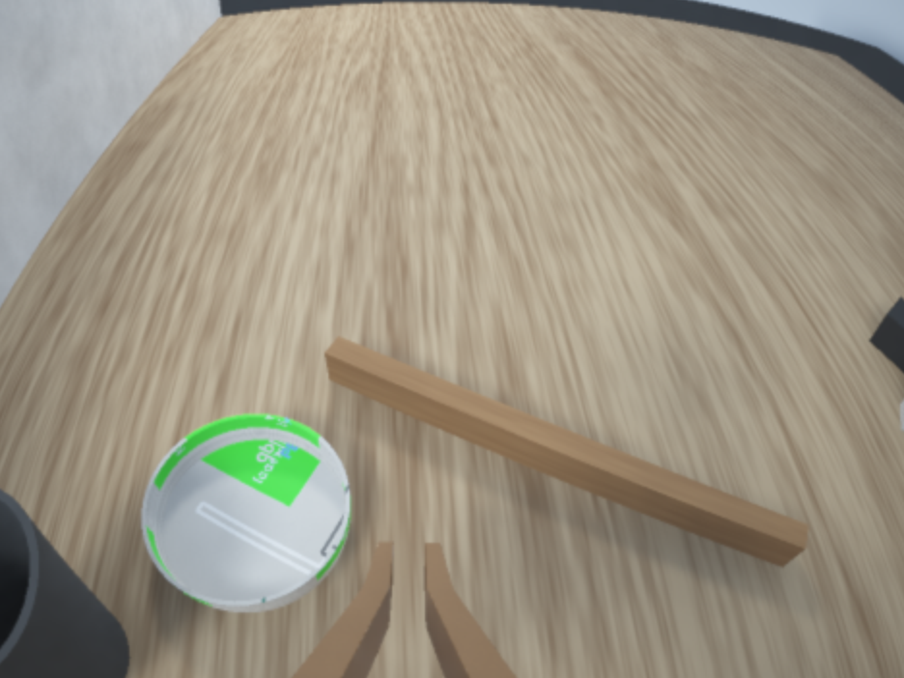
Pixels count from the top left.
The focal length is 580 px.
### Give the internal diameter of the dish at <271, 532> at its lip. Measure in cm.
8.0

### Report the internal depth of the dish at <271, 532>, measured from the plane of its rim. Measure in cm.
1.4

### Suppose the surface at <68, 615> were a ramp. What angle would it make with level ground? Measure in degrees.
83

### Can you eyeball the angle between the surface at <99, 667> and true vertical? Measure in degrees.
7

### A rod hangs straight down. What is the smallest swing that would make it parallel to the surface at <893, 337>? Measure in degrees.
1

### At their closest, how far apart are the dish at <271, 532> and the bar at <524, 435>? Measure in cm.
3.7

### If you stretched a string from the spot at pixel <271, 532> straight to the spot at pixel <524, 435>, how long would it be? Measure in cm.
10.8

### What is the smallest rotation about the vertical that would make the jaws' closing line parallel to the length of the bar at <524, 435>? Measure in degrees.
28

